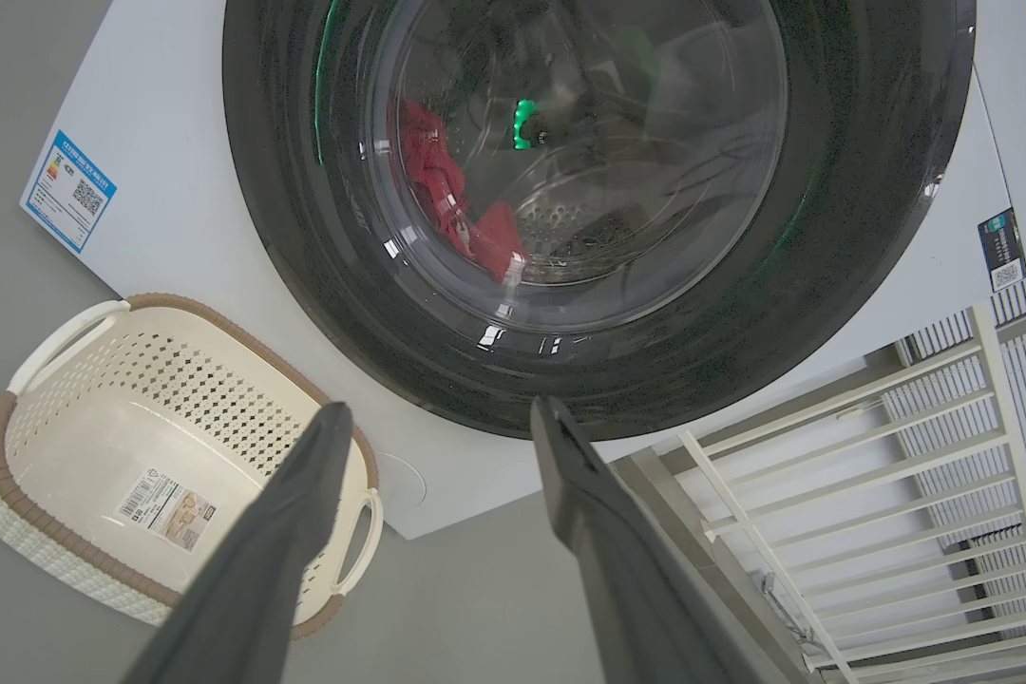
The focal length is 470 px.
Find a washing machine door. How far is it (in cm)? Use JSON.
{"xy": [855, 248], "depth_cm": 29.3}
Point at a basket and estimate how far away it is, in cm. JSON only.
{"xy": [161, 380], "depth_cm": 44.8}
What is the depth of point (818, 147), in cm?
28.7
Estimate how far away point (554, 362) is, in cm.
39.4
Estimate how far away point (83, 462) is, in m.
0.39
